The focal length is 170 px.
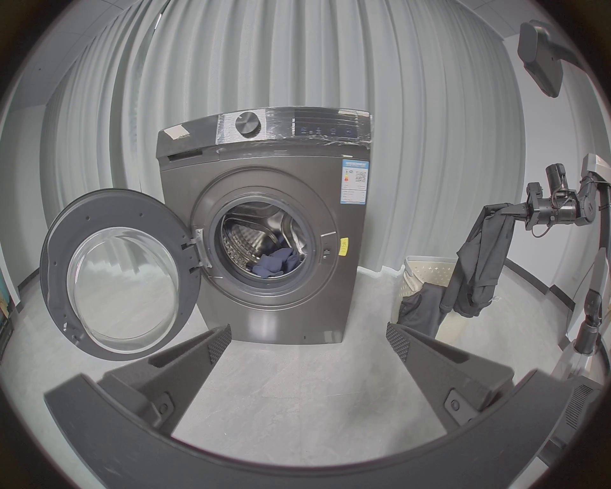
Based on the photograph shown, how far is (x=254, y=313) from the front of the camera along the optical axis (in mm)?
562

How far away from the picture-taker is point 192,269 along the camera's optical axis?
0.432m

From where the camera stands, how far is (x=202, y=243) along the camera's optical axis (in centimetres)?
46.0

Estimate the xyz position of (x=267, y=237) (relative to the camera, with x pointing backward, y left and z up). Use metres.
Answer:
(-0.773, 0.179, 0.027)

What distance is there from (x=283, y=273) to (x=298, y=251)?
12.2 cm

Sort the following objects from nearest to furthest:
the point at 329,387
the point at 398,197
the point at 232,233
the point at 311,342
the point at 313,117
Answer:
the point at 313,117, the point at 329,387, the point at 311,342, the point at 232,233, the point at 398,197

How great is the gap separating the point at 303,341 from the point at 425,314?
48.5 centimetres

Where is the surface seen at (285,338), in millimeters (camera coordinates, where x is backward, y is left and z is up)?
(-624, 81, -393)

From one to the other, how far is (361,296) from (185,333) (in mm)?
999

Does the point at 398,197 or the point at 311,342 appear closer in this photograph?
the point at 311,342

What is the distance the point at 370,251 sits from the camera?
3.759 ft

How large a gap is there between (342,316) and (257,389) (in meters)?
0.419

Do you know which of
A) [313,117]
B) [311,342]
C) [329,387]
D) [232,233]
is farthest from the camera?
[232,233]

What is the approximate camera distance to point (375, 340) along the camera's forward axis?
0.665 m

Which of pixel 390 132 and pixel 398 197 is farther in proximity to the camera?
pixel 398 197

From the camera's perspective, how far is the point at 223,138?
0.332 metres

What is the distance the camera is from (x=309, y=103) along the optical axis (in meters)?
0.756

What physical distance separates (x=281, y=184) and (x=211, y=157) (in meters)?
0.196

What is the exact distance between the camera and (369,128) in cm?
32.9

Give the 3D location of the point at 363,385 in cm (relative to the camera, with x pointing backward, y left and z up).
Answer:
(-47.7, -21.5, -52.9)

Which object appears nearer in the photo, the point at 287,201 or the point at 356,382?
the point at 287,201

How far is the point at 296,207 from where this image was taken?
1.396 feet

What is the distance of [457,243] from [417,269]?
913mm
